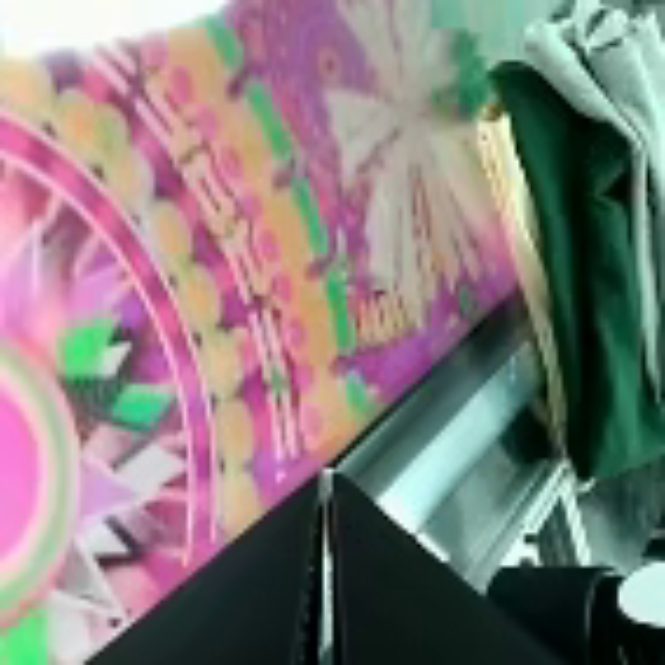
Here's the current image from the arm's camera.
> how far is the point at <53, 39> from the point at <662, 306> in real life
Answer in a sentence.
The segment joining the point at <662, 306> and the point at <53, 39> has a length of 55.5 cm.
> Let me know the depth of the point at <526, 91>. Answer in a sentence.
The depth of the point at <526, 91> is 81.6 cm.
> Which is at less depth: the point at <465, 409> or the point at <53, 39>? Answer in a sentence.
When the point at <465, 409> and the point at <53, 39> are compared by distance to the camera, the closer is the point at <53, 39>.
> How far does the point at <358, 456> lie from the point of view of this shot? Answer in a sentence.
The range from the camera to the point at <358, 456> is 67.2 cm.
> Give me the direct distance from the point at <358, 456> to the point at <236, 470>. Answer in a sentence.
The point at <358, 456> and the point at <236, 470> sit about 11.8 cm from each other.
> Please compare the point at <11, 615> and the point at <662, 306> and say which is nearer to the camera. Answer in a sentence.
Depth-wise, of the point at <11, 615> and the point at <662, 306>, the nearer is the point at <11, 615>.
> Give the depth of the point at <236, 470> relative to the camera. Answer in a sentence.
The camera sees the point at <236, 470> at a depth of 57.3 cm.
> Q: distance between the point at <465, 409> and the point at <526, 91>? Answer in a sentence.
The point at <526, 91> lies at a distance from the point at <465, 409> of about 23.7 cm.
